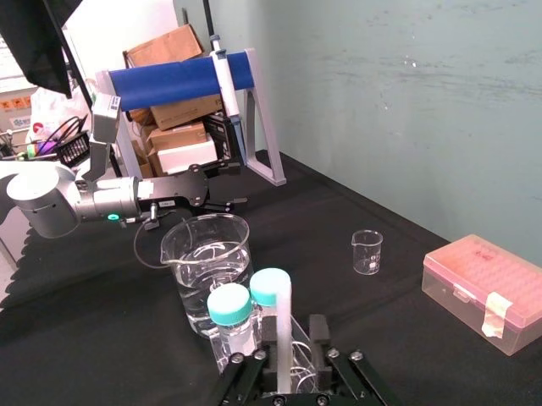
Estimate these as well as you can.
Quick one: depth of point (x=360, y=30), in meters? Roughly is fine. about 0.89m
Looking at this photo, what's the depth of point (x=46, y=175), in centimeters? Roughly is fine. about 43cm
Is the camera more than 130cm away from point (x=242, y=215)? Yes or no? no
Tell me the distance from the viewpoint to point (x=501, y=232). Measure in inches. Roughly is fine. about 28in
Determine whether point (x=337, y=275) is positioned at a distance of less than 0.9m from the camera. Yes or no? yes
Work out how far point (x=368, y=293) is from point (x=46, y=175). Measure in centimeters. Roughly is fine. about 45cm
